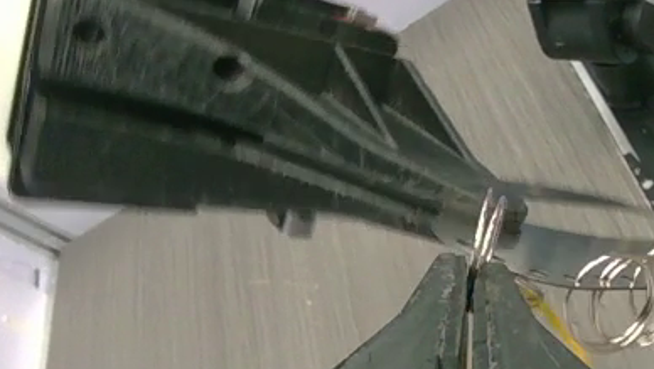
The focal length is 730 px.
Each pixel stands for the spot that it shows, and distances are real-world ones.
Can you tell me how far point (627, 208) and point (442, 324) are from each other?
0.511m

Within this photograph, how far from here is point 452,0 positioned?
2.760 ft

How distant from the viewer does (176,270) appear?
0.890 metres

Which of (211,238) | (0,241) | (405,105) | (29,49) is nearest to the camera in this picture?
(29,49)

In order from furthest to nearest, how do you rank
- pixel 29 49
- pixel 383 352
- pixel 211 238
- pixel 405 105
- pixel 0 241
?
pixel 0 241 → pixel 211 238 → pixel 405 105 → pixel 29 49 → pixel 383 352

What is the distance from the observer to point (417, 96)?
222 millimetres

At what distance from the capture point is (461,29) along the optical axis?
31.66 inches

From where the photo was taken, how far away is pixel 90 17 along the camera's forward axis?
18.3 centimetres

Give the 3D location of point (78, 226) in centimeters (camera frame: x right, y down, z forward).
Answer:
(-32.5, 5.7, 106.8)

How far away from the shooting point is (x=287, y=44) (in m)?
0.211

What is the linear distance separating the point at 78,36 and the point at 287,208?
2.46 inches

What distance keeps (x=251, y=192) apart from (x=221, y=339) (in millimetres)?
614

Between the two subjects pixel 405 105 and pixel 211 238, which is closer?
pixel 405 105

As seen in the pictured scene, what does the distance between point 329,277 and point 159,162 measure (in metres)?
0.548

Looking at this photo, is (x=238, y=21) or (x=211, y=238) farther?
(x=211, y=238)

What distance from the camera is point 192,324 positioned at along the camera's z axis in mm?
820

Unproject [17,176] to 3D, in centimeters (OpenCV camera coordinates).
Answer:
(-7.3, -0.2, 19.5)

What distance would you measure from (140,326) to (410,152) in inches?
29.02

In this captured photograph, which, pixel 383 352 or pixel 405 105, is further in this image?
pixel 405 105

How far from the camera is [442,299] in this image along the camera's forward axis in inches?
4.54

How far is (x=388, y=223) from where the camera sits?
183mm

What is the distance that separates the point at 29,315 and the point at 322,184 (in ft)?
3.006

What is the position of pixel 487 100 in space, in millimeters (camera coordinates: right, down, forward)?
(163, -85, 722)
